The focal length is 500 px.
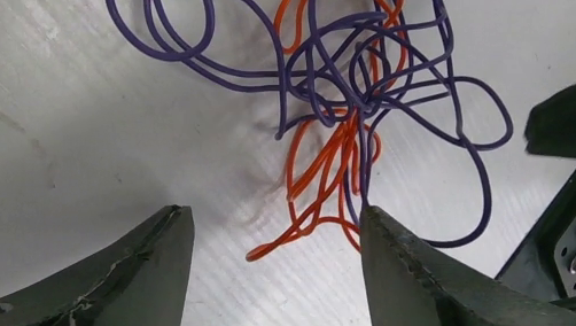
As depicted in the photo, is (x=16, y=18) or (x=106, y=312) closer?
(x=106, y=312)

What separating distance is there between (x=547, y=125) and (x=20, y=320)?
0.417 feet

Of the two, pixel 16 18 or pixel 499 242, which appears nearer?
pixel 16 18

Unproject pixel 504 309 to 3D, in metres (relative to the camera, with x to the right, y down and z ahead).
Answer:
(0.032, 0.021, 0.073)

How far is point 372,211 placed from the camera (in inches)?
5.46

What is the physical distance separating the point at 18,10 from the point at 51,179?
42 millimetres

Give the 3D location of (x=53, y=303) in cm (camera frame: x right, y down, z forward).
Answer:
(-3.6, 2.2, 7.6)

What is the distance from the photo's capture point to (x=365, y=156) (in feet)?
0.597

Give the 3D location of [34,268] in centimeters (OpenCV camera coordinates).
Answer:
(-6.7, 2.8, 13.1)

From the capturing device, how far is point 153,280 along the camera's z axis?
0.346 feet

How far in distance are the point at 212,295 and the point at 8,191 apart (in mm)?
73

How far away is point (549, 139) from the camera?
13.4cm

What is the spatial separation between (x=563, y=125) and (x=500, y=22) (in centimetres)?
10.2

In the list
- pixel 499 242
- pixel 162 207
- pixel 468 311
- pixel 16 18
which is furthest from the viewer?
pixel 499 242

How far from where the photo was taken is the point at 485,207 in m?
0.238

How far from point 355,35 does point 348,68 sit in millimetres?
11

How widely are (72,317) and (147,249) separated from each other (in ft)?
0.115

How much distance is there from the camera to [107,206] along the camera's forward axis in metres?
0.138

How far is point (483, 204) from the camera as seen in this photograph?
0.244 metres

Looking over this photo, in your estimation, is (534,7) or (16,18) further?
(534,7)

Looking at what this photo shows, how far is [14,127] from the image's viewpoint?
4.69 inches

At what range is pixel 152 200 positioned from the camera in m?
0.145

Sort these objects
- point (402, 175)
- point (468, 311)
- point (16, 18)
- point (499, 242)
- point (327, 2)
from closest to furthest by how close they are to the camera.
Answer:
point (468, 311)
point (16, 18)
point (327, 2)
point (402, 175)
point (499, 242)
